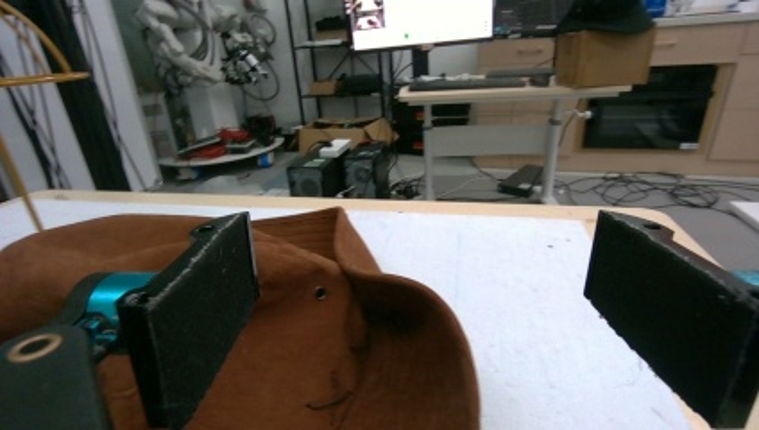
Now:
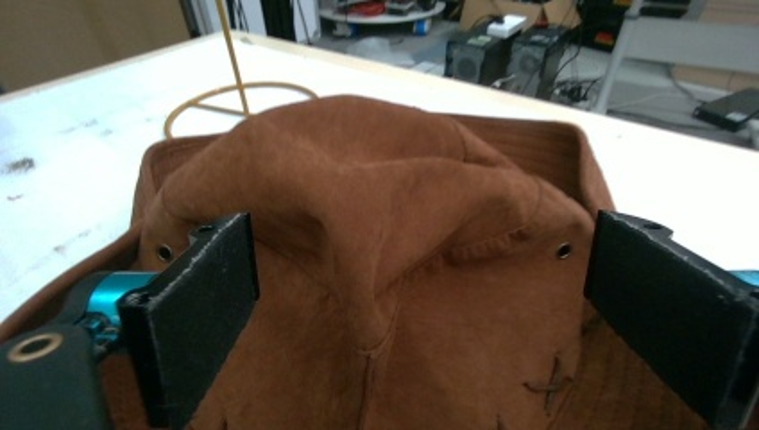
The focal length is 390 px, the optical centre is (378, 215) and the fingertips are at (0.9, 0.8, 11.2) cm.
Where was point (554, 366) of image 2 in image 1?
[332, 384]
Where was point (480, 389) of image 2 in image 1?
[265, 419]
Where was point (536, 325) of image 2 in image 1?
[308, 355]
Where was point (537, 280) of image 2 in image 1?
[304, 320]
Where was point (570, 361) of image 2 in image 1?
[345, 376]
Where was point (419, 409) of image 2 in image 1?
out of view
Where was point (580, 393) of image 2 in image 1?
[361, 401]
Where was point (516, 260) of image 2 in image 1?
[282, 309]
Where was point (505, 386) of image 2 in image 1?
[289, 411]
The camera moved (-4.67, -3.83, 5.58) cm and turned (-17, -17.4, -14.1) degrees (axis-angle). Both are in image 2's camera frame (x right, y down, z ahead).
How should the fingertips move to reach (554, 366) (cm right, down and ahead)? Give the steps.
In image 1: (332, 384)
Lens distortion: small
Without the rotation = (332, 384) rotated by (17, 17.4, 14.1) degrees = (427, 258)
Shift in x = 427 - 554 = -127 px
Pixels from centre = 427 - 378 = 49 px
Depth = (focal length * move right - pixels from centre * move ahead) / shift = (390 * (-4.67) - 49 * 5.58) / (-127) = (-1821.3 - 273.42) / (-127) = -2094.72 / (-127) = 16.5 cm
Right of the camera = (x - centre x) * depth / focal length = (554 - 378) * 16.5 / 390 = 7.4 cm
Down from the camera = (y - centre y) * depth / focal length = (366 - 215) * 16.5 / 390 = 6.4 cm
Offset = (right, down, depth) - fingertips = (7.4, 6.4, 16.5) - (0.9, 0.8, 11.2) = (6.5, 5.6, 5.3) cm
Between the fingers? no
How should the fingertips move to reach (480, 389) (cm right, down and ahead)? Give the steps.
In image 1: (265, 419)
Lens distortion: small
Without the rotation = (265, 419) rotated by (17, 17.4, 14.1) degrees = (364, 268)
Shift in y = 268 - 389 = -121 px
Pixels from centre = 268 - 215 = 53 px
Depth = (focal length * move down - pixels from centre * move ahead) / shift = (390 * (-3.83) - 53 * 5.58) / (-121) = (-1493.7 - 295.74) / (-121) = -1789.44 / (-121) = 14.8 cm
Right of the camera = (x - centre x) * depth / focal length = (480 - 378) * 14.8 / 390 = 3.9 cm
Down from the camera = (y - centre y) * depth / focal length = (389 - 215) * 14.8 / 390 = 6.6 cm
Offset = (right, down, depth) - fingertips = (3.9, 6.6, 14.8) - (0.9, 0.8, 11.2) = (3.0, 5.8, 3.6) cm
Between the fingers? no
